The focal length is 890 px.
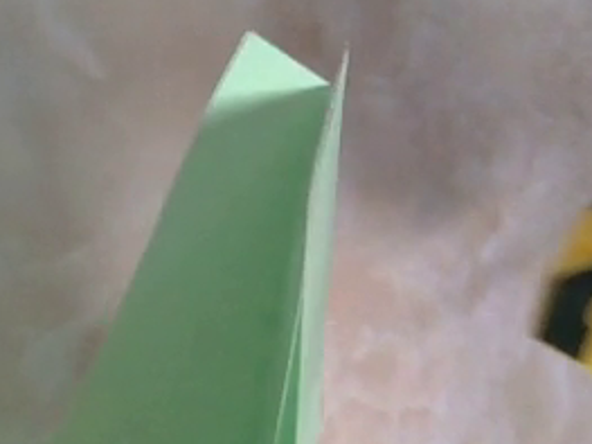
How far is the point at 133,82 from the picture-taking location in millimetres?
198

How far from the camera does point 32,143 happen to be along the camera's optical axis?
0.573ft

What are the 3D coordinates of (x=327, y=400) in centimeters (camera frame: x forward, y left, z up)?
(24.0, -0.9, -4.9)

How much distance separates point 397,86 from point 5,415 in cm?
17.3

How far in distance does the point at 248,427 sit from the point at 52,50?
91 mm

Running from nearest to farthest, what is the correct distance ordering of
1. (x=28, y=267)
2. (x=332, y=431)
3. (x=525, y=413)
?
(x=28, y=267)
(x=332, y=431)
(x=525, y=413)

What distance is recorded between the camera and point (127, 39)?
198mm

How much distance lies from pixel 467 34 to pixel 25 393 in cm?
22.7

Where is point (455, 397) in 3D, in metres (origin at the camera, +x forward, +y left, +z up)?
(0.297, -0.054, -0.060)

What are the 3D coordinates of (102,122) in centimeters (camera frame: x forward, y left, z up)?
(18.9, 4.1, 2.1)

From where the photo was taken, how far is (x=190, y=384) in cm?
14.1

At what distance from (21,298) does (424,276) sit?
153 millimetres

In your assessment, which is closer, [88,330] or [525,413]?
[88,330]

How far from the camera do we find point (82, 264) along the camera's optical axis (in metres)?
0.181

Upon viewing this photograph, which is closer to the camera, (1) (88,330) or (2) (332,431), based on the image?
(1) (88,330)

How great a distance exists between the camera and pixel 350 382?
0.818 ft

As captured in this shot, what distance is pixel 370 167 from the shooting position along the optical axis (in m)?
0.271

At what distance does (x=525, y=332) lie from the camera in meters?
0.348

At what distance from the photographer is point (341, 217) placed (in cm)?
25.6

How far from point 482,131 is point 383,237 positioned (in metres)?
0.086

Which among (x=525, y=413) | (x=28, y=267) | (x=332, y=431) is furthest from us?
(x=525, y=413)

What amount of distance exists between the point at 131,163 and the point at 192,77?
0.101 ft
